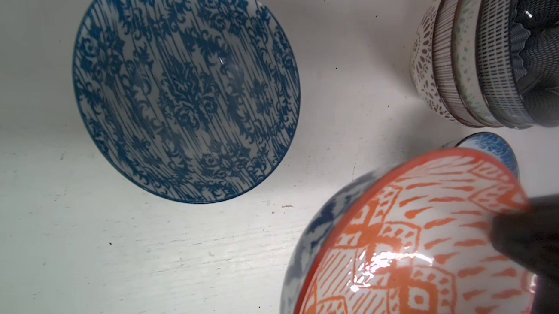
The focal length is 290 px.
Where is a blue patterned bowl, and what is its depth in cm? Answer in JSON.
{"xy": [184, 69], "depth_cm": 19.5}
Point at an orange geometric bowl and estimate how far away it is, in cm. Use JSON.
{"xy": [413, 307], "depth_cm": 14.9}
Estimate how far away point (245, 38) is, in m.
0.19
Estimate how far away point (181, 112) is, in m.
0.20
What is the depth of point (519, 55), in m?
0.23
